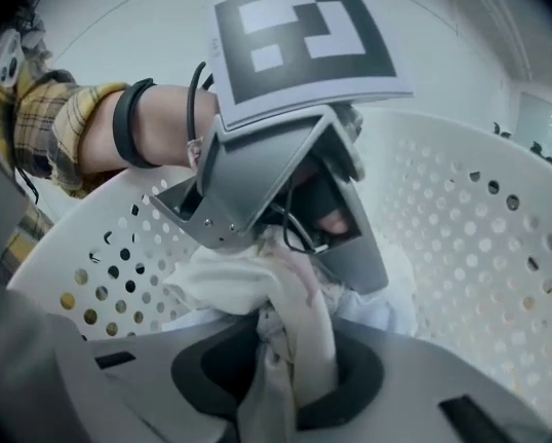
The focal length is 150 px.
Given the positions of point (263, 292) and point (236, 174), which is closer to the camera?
point (236, 174)

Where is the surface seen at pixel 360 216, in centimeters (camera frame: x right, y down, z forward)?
(3.8, -0.3, 6.4)

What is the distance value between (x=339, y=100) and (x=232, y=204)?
0.051 m

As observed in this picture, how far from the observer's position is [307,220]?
2.98 inches

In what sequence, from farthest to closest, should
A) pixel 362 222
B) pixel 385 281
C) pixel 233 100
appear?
pixel 385 281 > pixel 362 222 > pixel 233 100

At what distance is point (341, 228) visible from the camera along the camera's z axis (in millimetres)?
72

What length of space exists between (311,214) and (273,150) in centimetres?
3.8

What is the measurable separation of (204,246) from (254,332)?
0.228 ft

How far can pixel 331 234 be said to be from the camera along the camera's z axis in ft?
0.247

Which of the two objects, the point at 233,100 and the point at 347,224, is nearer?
the point at 233,100

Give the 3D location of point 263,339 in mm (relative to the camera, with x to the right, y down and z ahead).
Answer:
(-9, 75, 84)

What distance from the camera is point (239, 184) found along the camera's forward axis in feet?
0.176

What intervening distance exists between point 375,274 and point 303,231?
5.8cm

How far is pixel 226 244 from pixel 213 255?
17 millimetres

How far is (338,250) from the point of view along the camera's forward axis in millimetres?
75

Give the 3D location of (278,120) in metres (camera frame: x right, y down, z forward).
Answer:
(0.000, -0.028, 0.040)

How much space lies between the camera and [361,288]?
0.099 meters

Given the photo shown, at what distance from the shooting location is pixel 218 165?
0.170ft

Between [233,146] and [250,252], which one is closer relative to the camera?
[233,146]

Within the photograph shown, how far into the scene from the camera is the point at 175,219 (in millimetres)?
94

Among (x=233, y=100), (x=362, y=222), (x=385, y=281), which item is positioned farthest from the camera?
(x=385, y=281)

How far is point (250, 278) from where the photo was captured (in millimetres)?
97

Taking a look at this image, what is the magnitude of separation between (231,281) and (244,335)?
0.037 m
